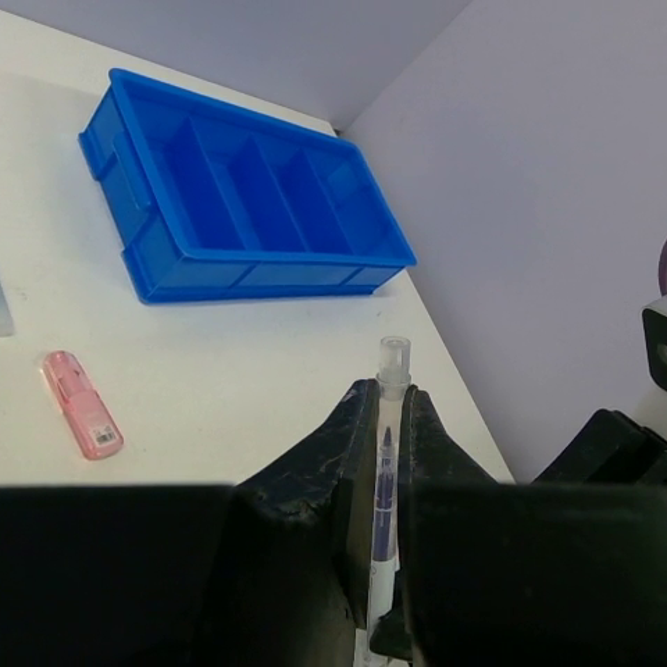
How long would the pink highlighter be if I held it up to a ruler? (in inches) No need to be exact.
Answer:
3 inches
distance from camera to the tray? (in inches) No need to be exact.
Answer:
20 inches
